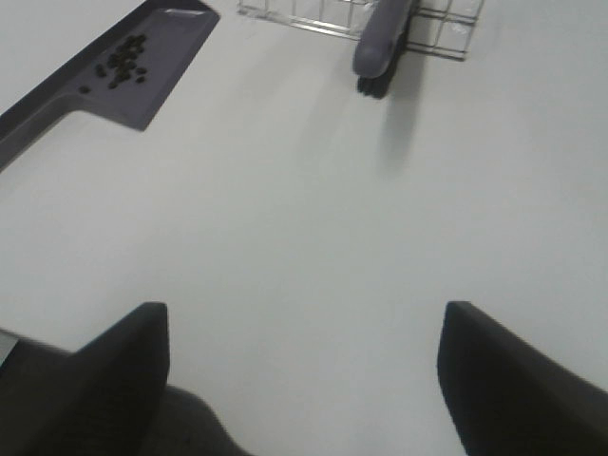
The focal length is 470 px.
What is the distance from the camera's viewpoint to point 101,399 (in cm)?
8.2

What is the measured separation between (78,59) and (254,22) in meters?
0.22

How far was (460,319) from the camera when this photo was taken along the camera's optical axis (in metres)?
0.11

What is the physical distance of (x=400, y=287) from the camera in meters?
0.40

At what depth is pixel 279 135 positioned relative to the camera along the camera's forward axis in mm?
502

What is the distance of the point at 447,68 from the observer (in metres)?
0.58

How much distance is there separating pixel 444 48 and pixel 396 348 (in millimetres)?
399

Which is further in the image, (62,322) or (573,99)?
(573,99)

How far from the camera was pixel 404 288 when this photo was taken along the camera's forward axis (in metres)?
0.40

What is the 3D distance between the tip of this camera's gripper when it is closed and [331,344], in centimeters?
26.2

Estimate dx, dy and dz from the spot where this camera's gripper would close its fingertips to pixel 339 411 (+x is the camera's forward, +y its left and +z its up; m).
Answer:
(0.222, -0.025, -0.113)

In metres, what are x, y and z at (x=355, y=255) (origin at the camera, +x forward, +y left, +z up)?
(0.419, -0.045, -0.039)

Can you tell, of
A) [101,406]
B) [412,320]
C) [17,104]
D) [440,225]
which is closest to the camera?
[101,406]

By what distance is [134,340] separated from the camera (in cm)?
9.6

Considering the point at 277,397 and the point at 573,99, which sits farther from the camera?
the point at 573,99

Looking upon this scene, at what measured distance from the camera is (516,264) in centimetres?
41.8

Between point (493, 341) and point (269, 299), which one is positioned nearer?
point (493, 341)

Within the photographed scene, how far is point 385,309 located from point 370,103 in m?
0.25

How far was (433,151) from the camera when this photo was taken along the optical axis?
1.623ft

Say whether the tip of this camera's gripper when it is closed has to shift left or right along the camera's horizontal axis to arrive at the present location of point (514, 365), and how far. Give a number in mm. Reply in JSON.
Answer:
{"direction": "right", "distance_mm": 38}

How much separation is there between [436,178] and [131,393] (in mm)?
418

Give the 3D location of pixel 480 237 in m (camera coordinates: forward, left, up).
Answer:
(0.434, -0.160, -0.023)

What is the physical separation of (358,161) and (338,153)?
0.02m

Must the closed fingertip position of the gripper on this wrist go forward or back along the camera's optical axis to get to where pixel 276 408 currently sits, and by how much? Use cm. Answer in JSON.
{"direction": "forward", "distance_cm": 22.3}

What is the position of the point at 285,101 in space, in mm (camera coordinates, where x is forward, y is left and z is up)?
(535, 22, 124)

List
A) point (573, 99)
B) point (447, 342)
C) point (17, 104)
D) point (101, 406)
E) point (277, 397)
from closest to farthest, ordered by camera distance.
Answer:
point (101, 406), point (447, 342), point (277, 397), point (17, 104), point (573, 99)

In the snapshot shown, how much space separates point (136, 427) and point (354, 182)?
0.39 m
